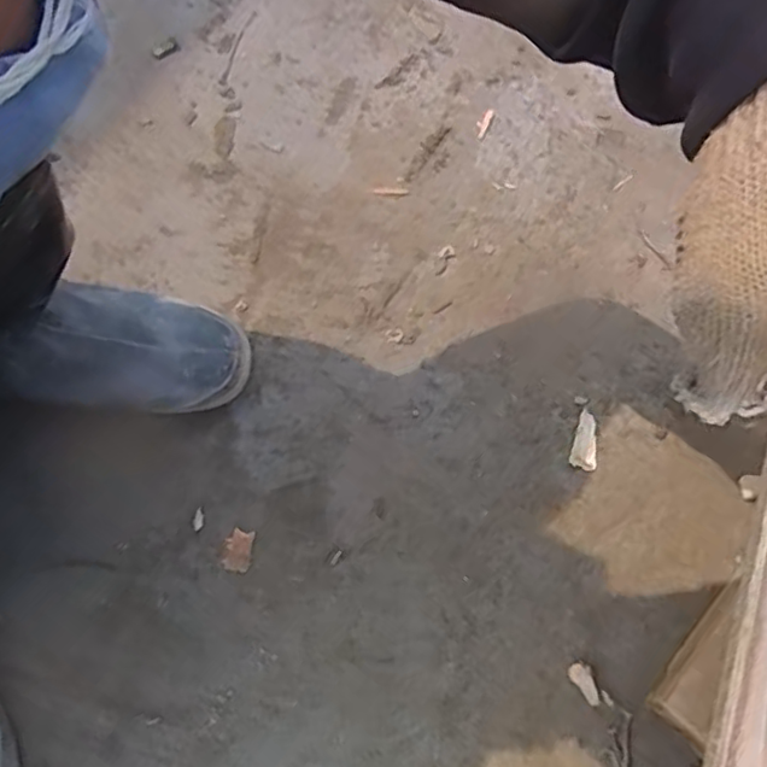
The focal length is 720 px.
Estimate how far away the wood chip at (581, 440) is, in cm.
59.2
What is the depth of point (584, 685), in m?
0.516
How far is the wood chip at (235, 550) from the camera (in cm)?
54.4
